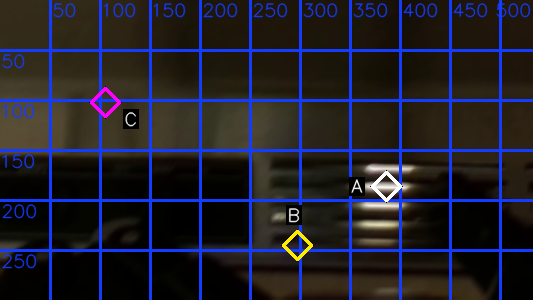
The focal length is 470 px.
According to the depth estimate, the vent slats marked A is 7 inches from the camera.
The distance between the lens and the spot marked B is 7 inches.
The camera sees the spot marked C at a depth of 7 inches.
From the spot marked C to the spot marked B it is 3 inches.
